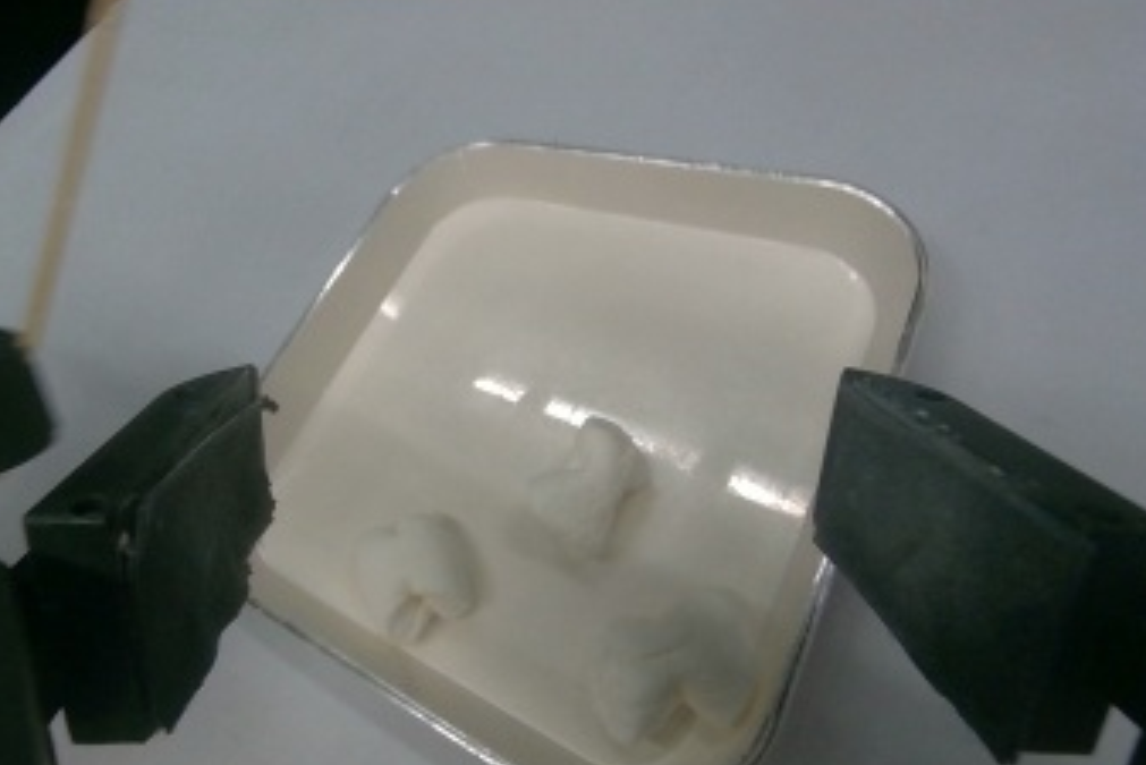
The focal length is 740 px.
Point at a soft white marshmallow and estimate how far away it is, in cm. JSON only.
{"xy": [413, 552], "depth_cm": 16.8}
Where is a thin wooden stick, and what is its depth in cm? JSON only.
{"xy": [42, 300], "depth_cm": 31.0}
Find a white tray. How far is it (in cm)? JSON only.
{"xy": [573, 283], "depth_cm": 21.1}
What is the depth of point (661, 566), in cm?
16.1
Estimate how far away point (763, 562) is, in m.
0.153
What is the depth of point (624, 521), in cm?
16.9
